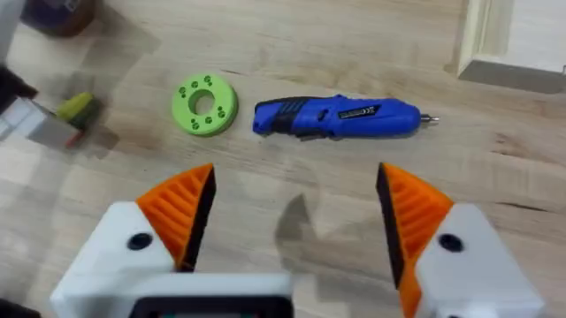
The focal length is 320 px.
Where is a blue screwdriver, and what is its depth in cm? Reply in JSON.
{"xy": [336, 117], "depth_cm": 38.7}
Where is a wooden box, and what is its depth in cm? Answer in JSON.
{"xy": [517, 36], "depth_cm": 37.0}
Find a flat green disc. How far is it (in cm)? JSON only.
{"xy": [205, 105], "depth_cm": 45.7}
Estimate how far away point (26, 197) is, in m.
0.468
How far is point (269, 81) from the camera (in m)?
0.455
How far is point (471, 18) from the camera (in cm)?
42.8
